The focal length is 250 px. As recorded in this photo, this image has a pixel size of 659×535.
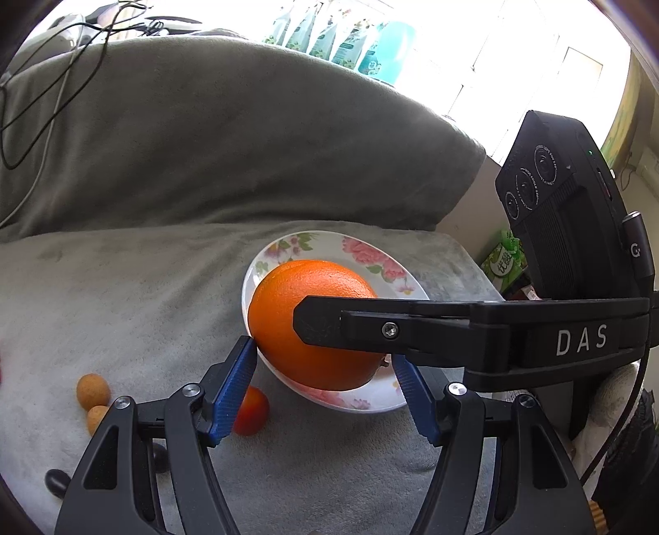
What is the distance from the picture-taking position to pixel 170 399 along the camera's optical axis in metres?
0.064

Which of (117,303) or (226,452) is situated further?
(117,303)

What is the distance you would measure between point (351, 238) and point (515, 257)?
63.0 centimetres

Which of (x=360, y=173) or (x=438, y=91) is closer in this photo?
(x=360, y=173)

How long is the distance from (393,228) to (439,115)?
20.1 cm

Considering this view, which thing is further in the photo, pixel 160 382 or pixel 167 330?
pixel 167 330

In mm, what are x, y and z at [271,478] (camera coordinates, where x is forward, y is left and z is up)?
(116, 33, -127)

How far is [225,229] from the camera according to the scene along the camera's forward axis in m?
0.247

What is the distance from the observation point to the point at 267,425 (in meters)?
0.141

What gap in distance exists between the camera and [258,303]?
11.2 cm

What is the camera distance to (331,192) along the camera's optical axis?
315mm

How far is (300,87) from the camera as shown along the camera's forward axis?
0.201 m

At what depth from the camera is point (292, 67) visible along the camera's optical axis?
0.182 metres

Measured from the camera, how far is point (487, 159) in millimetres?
381

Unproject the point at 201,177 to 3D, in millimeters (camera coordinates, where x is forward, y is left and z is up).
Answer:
(234, 131, 103)

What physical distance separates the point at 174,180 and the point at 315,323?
234mm

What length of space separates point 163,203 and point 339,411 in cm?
26.9

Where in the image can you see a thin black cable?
(618, 424)
